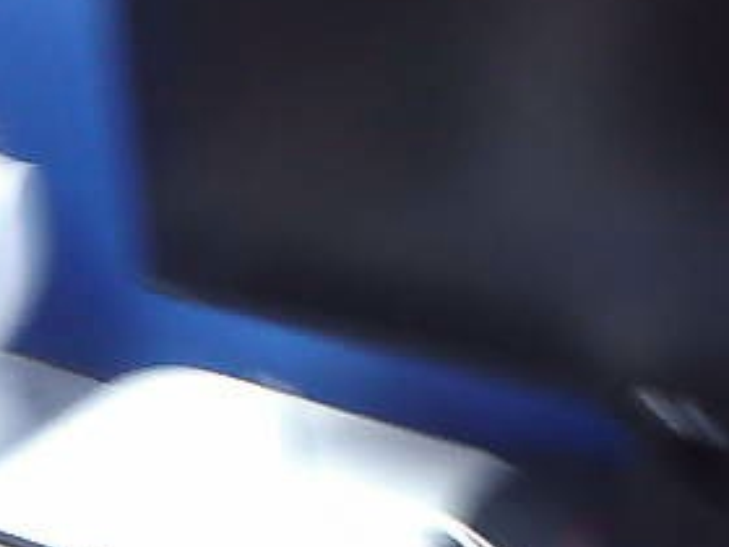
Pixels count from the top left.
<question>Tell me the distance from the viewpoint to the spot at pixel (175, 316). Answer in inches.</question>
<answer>34.1 in</answer>
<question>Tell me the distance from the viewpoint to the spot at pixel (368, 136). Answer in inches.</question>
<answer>21.2 in</answer>
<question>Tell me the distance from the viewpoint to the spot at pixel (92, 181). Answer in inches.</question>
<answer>33.8 in</answer>
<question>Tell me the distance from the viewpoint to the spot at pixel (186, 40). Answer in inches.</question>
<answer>22.4 in</answer>
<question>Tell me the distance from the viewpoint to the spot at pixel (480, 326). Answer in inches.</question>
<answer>21.8 in</answer>
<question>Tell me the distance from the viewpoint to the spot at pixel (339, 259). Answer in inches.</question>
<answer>22.9 in</answer>
